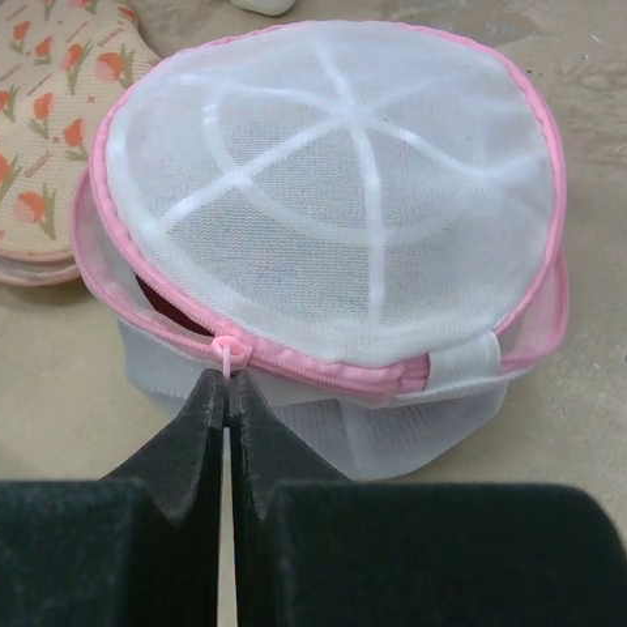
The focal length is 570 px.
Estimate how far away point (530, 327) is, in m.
0.173
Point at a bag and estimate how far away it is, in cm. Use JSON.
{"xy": [320, 209], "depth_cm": 15.9}
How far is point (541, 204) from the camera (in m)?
0.169
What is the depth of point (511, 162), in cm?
16.9
